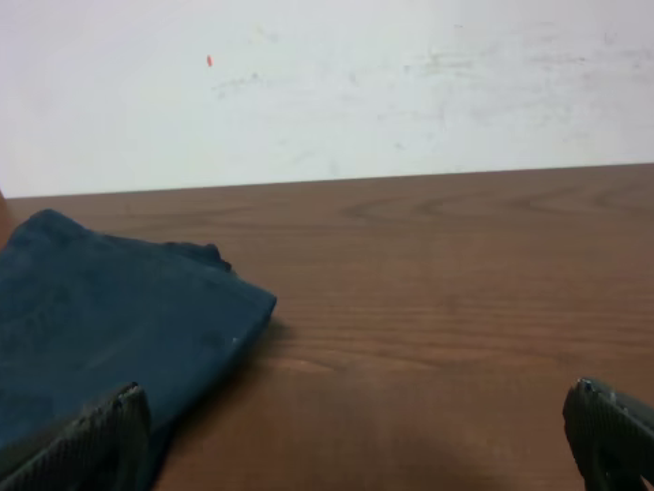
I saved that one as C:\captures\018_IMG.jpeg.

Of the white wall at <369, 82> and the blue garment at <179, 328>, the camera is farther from the white wall.
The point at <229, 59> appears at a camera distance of 55.4 cm.
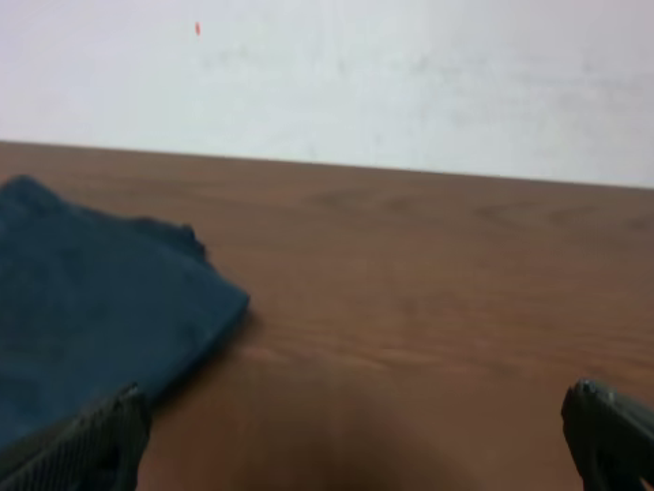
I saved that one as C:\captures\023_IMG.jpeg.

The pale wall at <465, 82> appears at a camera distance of 54.8 cm.
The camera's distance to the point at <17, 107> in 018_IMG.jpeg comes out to 61.1 cm.
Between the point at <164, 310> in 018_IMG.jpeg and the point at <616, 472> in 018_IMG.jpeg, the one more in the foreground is the point at <616, 472> in 018_IMG.jpeg.
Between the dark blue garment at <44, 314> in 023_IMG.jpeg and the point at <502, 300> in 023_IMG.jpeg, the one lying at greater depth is the point at <502, 300> in 023_IMG.jpeg.
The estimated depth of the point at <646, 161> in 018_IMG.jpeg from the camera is 56.0 cm.
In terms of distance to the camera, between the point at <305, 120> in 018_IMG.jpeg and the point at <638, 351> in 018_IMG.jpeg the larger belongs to the point at <305, 120> in 018_IMG.jpeg.
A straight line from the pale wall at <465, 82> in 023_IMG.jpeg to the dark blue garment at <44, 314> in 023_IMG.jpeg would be 50.3 cm long.
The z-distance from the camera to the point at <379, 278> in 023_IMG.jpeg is 43.3 cm.
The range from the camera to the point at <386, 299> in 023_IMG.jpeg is 41.0 cm.
